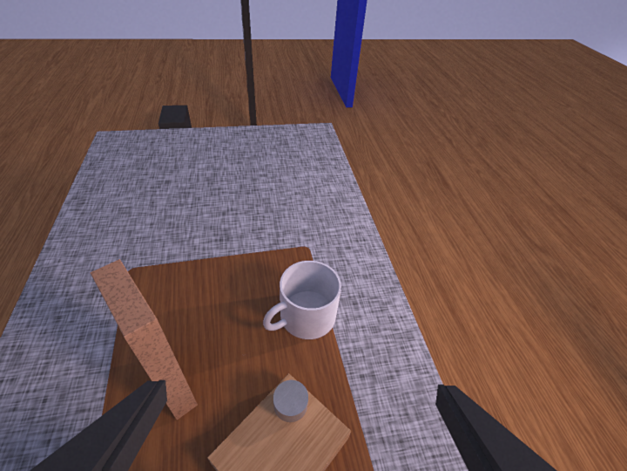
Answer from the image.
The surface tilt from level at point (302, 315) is 90 degrees.
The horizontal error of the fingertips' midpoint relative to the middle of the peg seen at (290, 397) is 4.8 inches.
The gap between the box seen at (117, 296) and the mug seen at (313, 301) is 4.9 inches.
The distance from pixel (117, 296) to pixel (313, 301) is 12.8 inches.
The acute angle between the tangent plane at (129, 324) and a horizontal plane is 0 degrees.
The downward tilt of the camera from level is 45 degrees.
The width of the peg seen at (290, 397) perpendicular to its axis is 1.7 inches.
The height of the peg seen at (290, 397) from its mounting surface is 0.9 inches.
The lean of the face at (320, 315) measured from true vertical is 0 degrees.
